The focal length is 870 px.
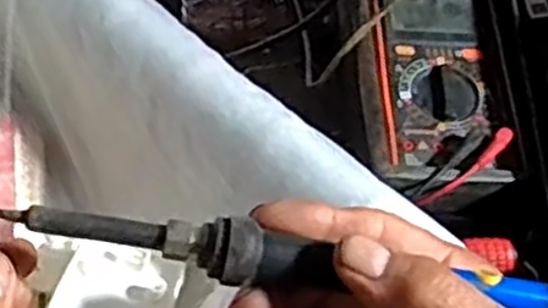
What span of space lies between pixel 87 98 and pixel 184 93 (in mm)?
68

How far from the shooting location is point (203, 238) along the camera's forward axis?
0.276m

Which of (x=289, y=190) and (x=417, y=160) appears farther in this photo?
(x=417, y=160)

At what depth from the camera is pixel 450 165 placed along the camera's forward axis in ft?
1.722

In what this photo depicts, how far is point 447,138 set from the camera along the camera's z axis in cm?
54.5

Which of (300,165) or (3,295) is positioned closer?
(3,295)

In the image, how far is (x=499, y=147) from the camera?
534mm

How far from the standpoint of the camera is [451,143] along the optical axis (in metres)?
0.541

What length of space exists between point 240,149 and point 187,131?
0.032 m

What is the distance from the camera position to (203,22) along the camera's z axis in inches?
27.70

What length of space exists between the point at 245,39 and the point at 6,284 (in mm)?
448

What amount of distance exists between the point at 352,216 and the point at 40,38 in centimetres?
25.2

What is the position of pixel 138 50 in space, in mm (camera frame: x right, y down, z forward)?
(-68, -52, 440)

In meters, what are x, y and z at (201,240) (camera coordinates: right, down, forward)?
(-0.023, 0.027, 0.276)

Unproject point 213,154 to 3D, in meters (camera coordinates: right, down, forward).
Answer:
(-0.028, 0.000, 0.411)

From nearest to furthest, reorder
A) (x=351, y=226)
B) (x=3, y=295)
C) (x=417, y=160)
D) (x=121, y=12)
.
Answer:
(x=3, y=295) → (x=351, y=226) → (x=121, y=12) → (x=417, y=160)

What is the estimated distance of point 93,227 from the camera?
274mm

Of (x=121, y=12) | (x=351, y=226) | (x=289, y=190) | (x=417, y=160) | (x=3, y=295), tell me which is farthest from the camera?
(x=417, y=160)

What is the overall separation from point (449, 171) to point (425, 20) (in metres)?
0.124

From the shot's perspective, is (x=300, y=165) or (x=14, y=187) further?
(x=14, y=187)

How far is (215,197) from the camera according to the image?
16.22 inches

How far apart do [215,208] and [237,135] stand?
0.037 metres

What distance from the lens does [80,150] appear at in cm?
46.8
